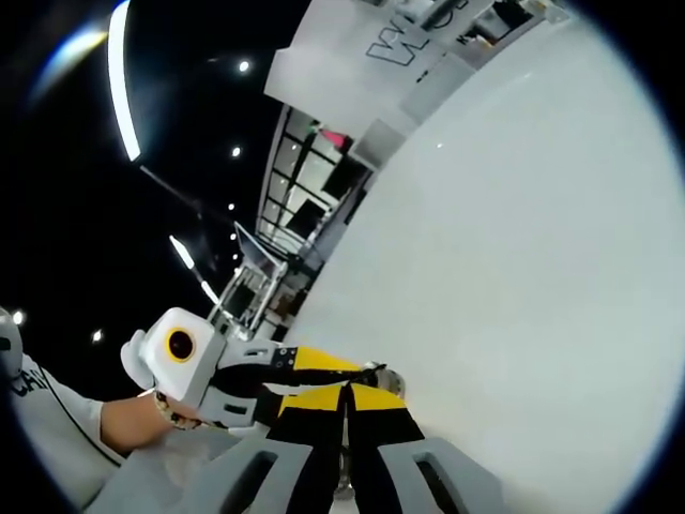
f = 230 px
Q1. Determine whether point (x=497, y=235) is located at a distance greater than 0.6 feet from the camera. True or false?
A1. false

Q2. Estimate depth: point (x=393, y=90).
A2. 5.6 feet

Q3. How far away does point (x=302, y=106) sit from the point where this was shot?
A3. 6.8 feet

